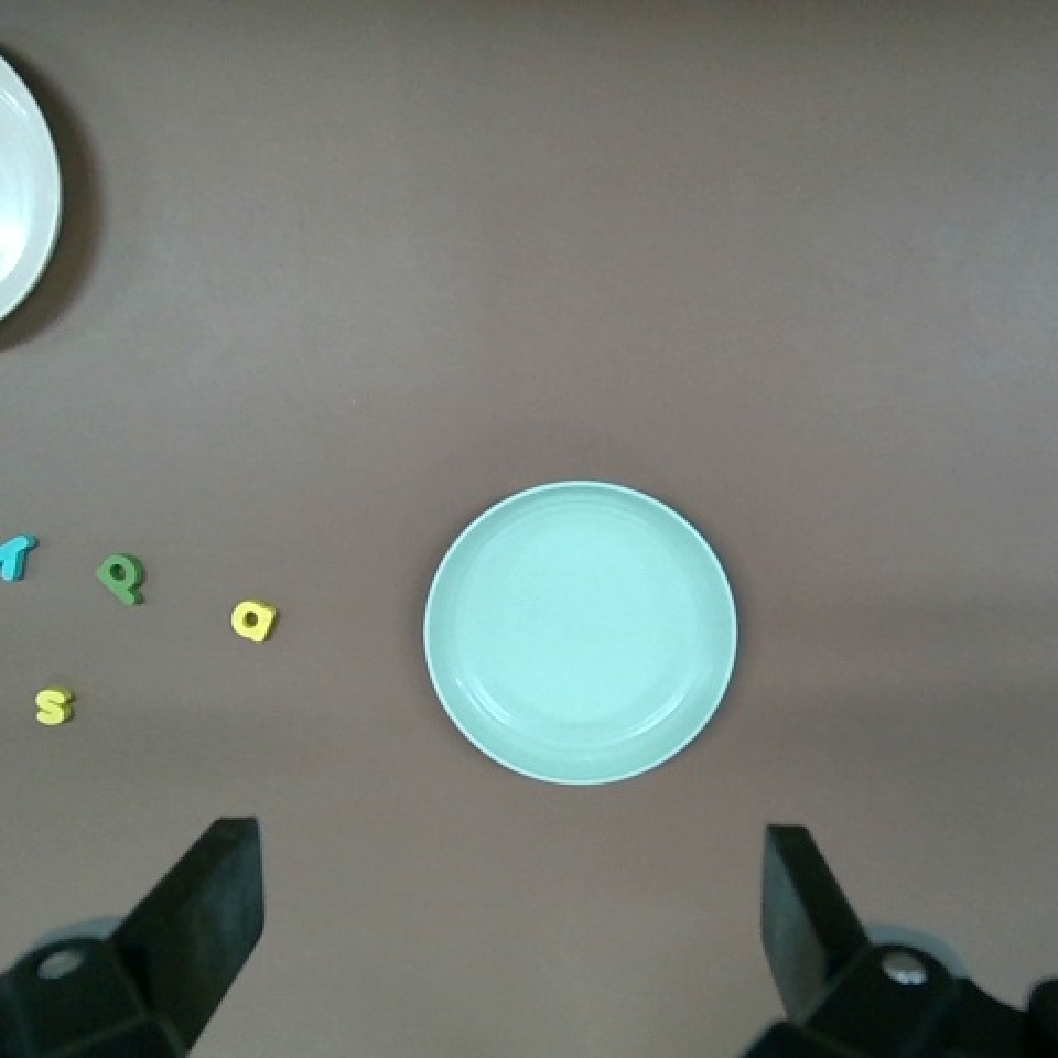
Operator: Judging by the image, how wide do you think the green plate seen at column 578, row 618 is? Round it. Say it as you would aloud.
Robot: twenty centimetres
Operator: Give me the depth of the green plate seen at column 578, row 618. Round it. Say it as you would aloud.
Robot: fifty-six centimetres
